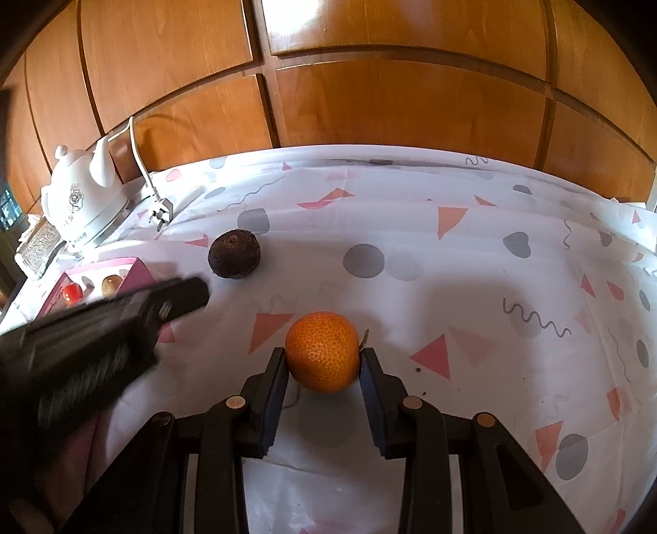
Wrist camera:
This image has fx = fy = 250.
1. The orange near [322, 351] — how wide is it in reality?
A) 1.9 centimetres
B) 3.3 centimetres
B)
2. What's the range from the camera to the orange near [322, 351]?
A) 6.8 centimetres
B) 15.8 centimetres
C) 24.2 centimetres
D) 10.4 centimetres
D)
